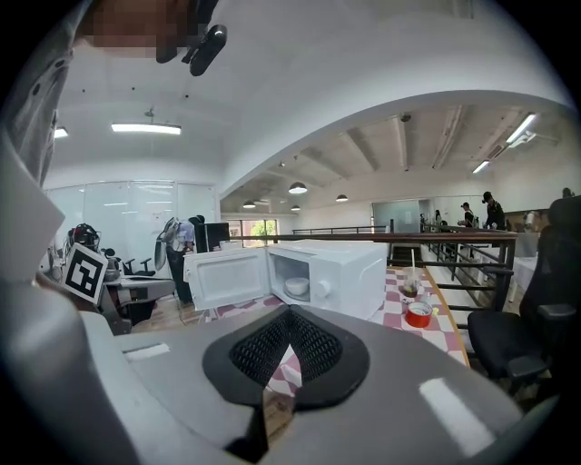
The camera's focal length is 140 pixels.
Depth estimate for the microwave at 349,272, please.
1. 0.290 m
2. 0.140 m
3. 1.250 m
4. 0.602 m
1.
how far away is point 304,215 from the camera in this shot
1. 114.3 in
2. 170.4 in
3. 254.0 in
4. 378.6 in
3.
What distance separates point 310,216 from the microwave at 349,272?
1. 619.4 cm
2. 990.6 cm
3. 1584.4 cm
1.
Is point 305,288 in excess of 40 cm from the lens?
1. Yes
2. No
1.
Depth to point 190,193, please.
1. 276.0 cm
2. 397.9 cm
1.
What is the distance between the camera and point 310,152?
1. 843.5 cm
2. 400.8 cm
2.
